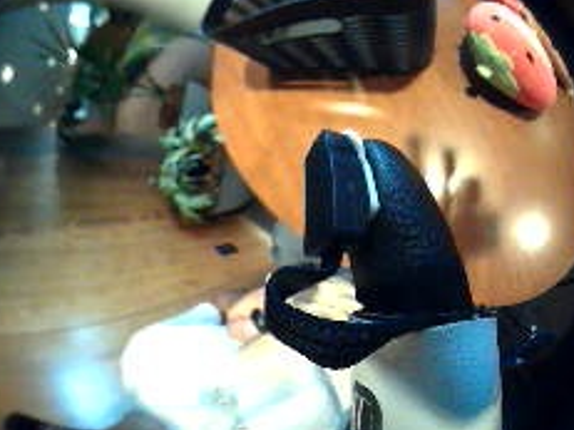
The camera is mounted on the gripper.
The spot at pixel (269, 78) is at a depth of 295 mm.
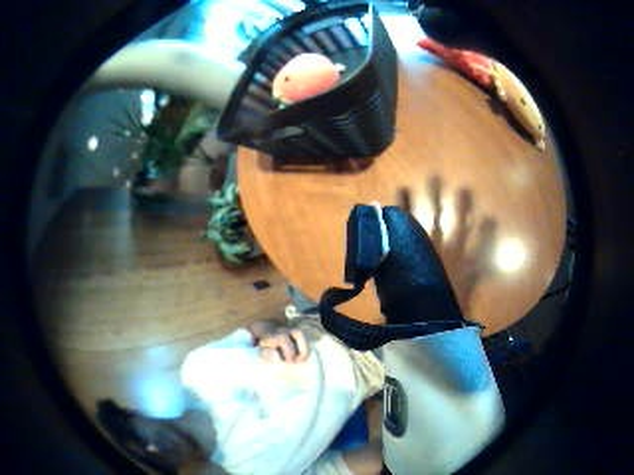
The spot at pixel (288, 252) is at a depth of 313 mm.
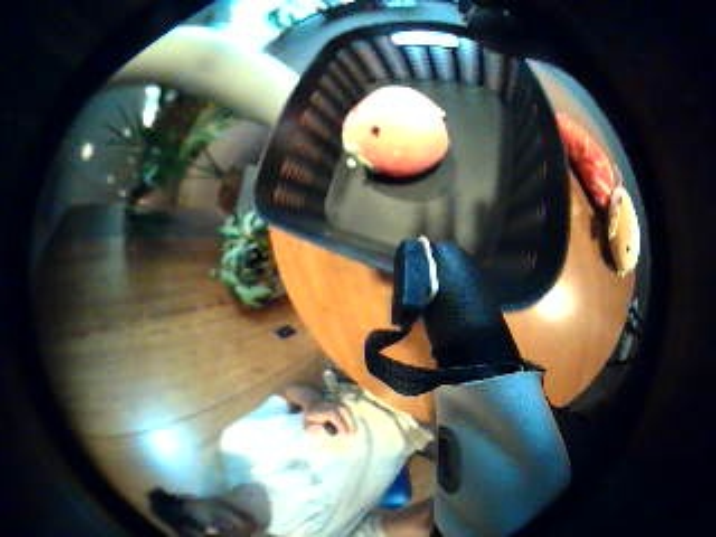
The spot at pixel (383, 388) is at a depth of 261 mm.
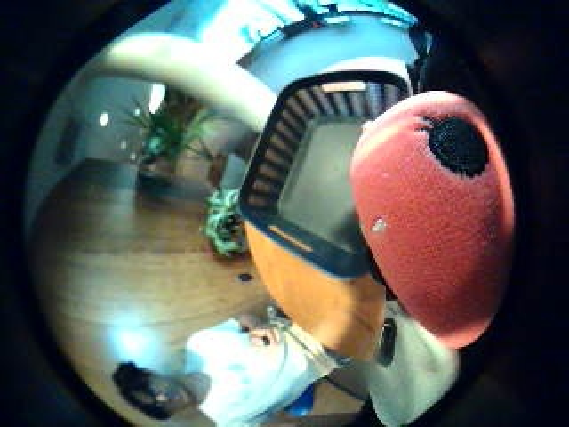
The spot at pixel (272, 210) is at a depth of 399 mm.
